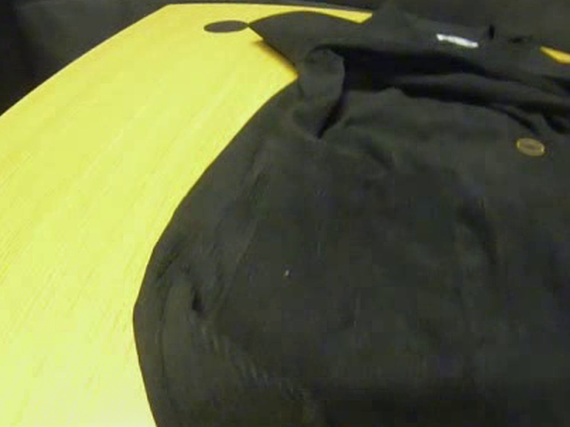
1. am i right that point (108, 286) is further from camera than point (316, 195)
No.
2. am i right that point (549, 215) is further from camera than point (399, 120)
No.
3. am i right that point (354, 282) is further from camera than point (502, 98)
No.
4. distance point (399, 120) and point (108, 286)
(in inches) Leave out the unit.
8.7
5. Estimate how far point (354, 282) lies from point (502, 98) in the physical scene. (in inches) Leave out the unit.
9.2
